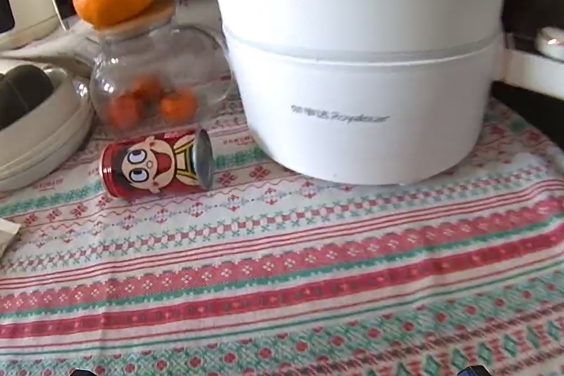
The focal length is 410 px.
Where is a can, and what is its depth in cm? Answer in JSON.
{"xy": [155, 167], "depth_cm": 30.9}
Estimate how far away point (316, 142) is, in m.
0.288
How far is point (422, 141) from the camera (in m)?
0.274
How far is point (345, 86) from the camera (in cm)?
24.2
